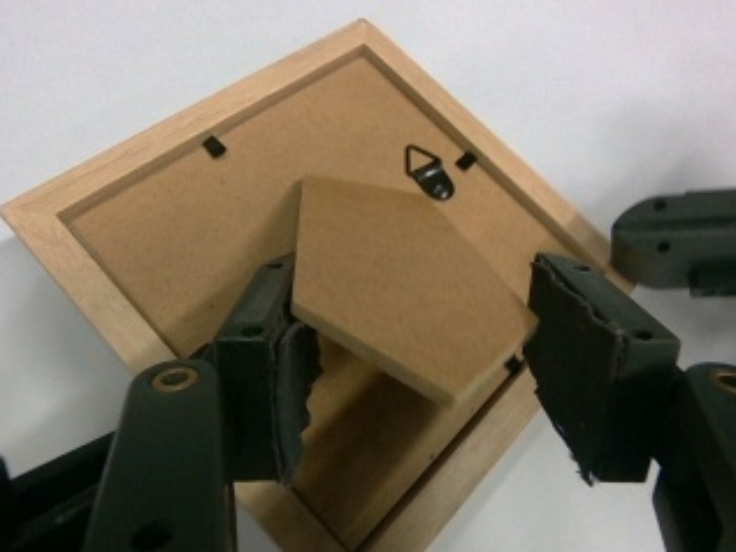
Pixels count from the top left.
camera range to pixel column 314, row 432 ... 112mm
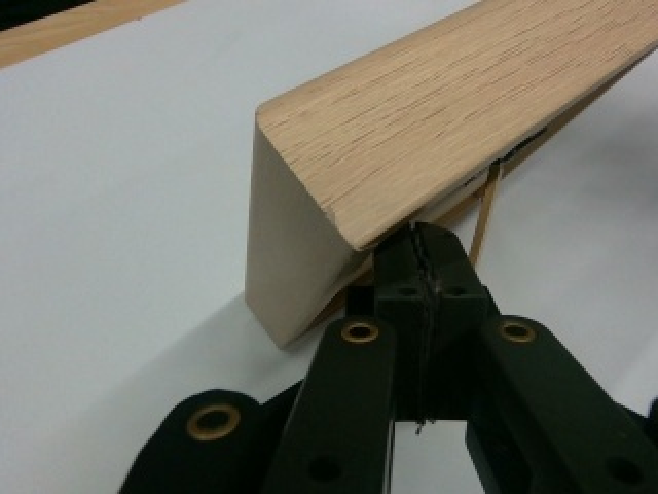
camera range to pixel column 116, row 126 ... 263mm
